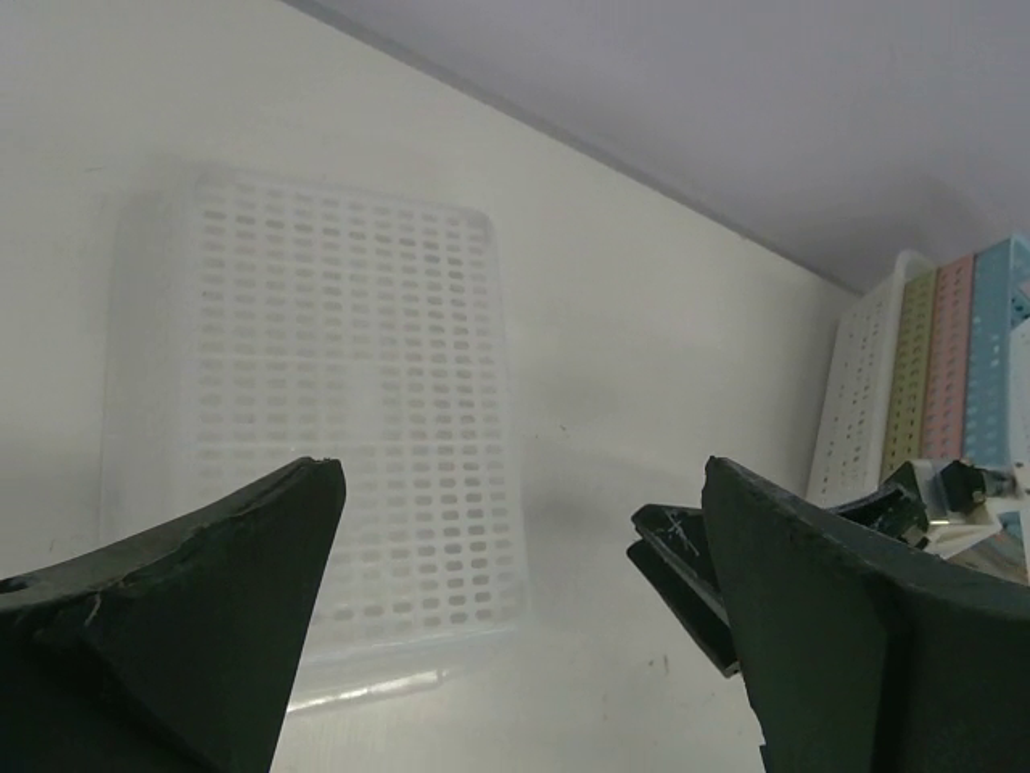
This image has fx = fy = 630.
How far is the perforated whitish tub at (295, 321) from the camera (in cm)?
43.6
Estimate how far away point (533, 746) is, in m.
0.456
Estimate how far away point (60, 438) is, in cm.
37.2
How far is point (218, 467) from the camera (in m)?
0.403
